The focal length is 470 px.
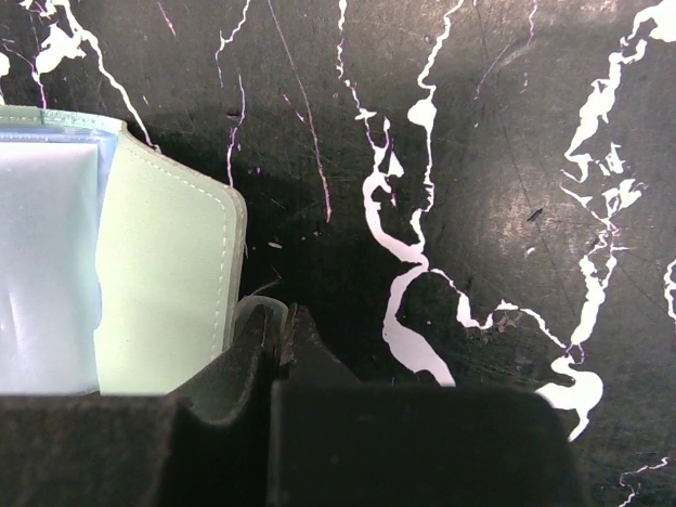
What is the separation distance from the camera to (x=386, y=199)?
0.13 meters

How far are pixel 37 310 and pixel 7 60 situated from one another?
81mm

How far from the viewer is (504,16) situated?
0.11 m

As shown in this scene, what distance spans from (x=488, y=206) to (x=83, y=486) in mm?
118

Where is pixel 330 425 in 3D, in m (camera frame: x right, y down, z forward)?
(-0.001, 0.012, 0.032)

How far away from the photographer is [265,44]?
12.6 cm

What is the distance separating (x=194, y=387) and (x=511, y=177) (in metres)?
0.09

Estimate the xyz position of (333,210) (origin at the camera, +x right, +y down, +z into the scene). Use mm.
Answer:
(-2, -12, 138)

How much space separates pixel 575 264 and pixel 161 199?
11.3cm

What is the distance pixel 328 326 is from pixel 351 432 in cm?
12.0

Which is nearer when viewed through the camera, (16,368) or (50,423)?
(50,423)

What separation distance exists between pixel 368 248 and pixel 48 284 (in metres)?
0.10

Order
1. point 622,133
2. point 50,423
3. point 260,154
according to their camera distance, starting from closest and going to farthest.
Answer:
point 50,423, point 622,133, point 260,154

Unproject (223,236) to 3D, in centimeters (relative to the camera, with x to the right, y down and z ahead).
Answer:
(-3.0, -0.4, 12.0)

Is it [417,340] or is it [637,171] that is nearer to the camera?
[637,171]

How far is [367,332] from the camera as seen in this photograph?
148 mm

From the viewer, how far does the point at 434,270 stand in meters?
0.14

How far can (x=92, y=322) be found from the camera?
0.14 meters

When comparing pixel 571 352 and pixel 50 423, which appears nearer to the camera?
pixel 50 423

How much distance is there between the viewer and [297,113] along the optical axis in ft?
0.43

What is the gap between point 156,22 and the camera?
130 millimetres

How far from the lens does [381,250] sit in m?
0.14

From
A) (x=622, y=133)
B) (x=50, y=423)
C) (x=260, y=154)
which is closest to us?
(x=50, y=423)
